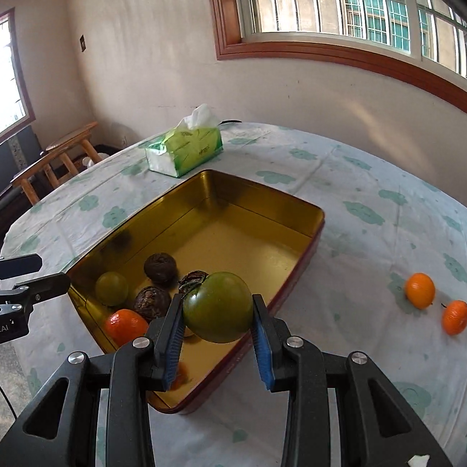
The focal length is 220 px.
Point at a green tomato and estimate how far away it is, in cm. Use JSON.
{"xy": [218, 306], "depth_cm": 9.5}
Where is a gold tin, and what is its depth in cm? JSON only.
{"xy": [265, 201], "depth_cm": 26.3}
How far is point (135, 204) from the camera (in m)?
0.341
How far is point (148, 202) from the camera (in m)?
0.342
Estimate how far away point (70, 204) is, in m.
0.383
